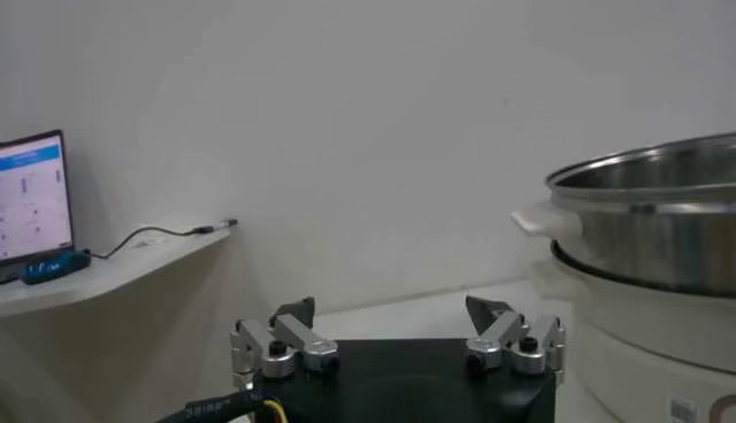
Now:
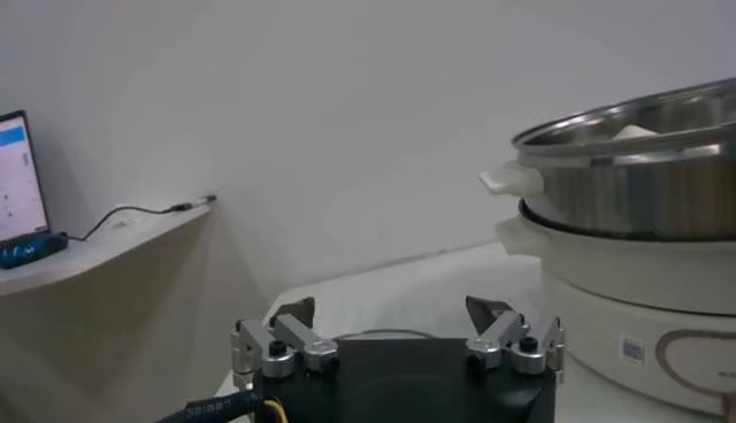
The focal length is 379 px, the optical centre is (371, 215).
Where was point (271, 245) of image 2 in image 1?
[289, 272]
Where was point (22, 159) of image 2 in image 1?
[55, 175]
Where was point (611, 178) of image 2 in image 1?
[654, 227]
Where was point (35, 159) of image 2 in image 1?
[67, 176]
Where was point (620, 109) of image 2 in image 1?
[658, 152]
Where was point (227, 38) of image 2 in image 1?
[259, 68]
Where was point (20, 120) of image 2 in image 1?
[56, 138]
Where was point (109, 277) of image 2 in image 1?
[126, 296]
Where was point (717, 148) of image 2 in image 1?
out of view
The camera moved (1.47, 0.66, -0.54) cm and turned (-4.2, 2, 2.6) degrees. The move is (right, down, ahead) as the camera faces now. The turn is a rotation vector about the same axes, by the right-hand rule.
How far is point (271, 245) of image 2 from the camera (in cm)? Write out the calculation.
Match in image 1: (289, 272)
Lens distortion: small
With the camera's turn undone = (289, 272) rotated by (4.2, -2, -2.6) degrees = (278, 248)
Disparity in x = 278 - 271 = 7 px, too small to triangulate
Estimated depth: about 76.3 cm
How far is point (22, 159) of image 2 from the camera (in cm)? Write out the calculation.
Match in image 1: (55, 175)
Lens distortion: small
With the camera's turn undone = (55, 175) rotated by (4.2, -2, -2.6) degrees = (27, 160)
Disparity in x = 27 - 22 = 5 px, too small to triangulate
Estimated depth: about 72.1 cm
